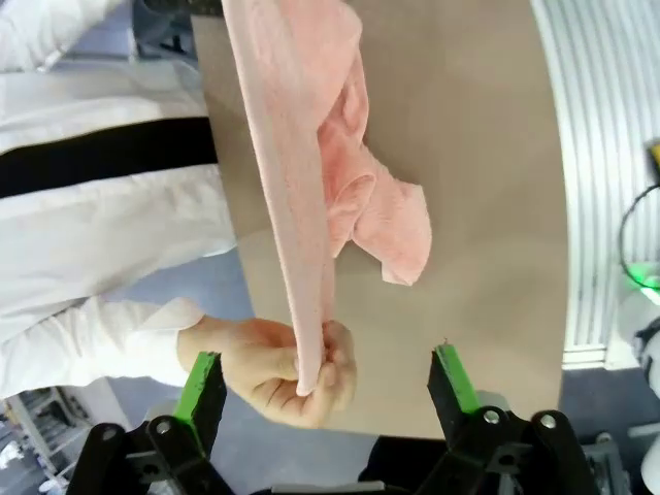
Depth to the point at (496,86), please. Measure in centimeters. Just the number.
47.0
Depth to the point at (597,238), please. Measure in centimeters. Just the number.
58.7
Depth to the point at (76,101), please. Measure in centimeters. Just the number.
43.9
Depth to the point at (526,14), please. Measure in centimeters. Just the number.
41.3
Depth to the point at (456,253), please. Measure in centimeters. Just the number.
56.9
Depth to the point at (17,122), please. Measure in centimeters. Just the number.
35.8
